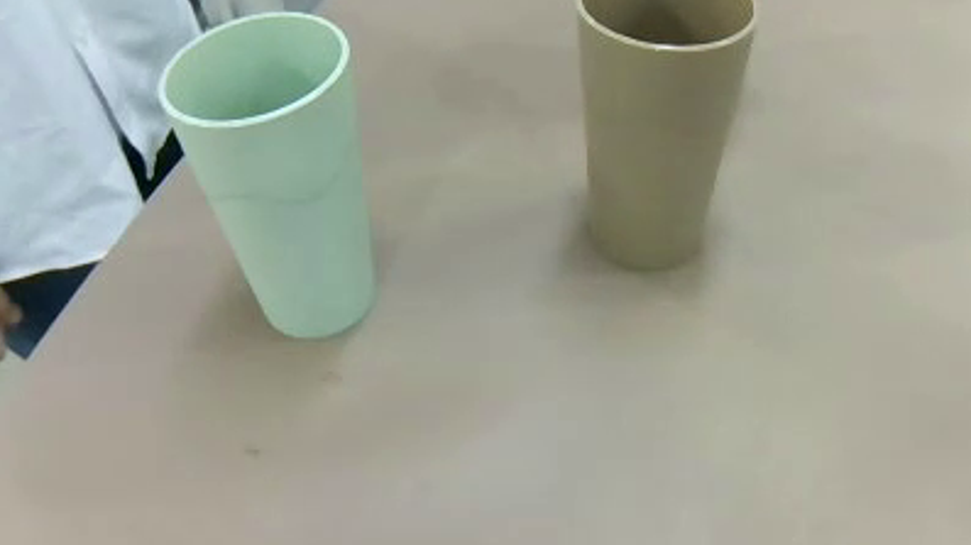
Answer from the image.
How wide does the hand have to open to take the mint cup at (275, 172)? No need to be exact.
Roughly 8 cm.
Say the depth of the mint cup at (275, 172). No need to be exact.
Roughly 38 cm.
